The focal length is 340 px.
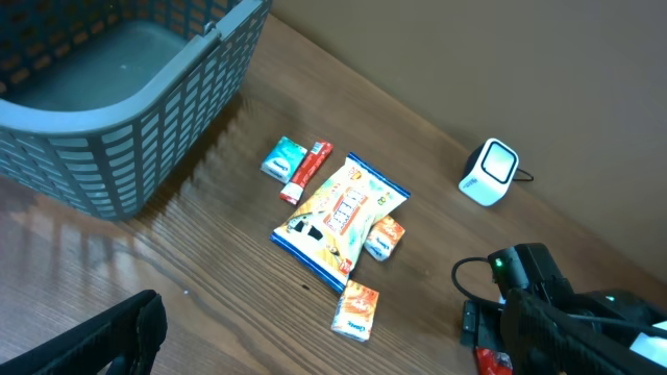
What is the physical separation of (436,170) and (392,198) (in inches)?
8.10

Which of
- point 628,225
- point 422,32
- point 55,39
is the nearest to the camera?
point 55,39

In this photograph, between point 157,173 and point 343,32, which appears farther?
point 343,32

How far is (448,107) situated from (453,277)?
39.5 centimetres

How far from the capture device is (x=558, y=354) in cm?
7.2

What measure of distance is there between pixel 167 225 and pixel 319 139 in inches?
12.52

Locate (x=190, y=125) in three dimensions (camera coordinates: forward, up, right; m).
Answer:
(0.432, 0.081, -0.184)

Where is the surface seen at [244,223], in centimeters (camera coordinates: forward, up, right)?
(52.5, -5.5, -13.8)

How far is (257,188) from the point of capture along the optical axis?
564 mm

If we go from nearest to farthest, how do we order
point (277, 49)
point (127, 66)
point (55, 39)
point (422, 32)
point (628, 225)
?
point (55, 39) < point (127, 66) < point (422, 32) < point (277, 49) < point (628, 225)

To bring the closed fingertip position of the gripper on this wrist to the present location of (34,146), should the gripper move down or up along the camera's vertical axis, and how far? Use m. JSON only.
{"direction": "up", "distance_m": 0.066}

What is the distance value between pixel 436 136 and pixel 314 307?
0.509 meters

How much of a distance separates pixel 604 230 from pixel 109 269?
1.050 m

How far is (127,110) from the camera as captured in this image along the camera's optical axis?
9.22 inches

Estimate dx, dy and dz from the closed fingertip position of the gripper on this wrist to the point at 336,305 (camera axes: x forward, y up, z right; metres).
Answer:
(0.420, -0.146, 0.005)

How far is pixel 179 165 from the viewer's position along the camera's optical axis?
0.531m

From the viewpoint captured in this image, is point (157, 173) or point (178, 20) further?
point (178, 20)

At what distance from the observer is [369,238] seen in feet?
1.841

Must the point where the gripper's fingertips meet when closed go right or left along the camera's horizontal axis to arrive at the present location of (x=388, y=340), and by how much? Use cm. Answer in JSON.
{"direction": "right", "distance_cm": 8.5}

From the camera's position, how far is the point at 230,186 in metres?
0.546

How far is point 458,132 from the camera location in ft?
2.701

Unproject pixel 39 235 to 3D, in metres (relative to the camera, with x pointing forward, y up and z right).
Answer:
(0.417, -0.059, -0.367)

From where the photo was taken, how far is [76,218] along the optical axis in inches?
17.35

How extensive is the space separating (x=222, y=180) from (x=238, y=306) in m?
0.200

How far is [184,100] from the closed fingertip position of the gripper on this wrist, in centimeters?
32.9

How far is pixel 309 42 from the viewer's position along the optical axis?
2.634 feet

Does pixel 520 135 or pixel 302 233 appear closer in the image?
pixel 302 233
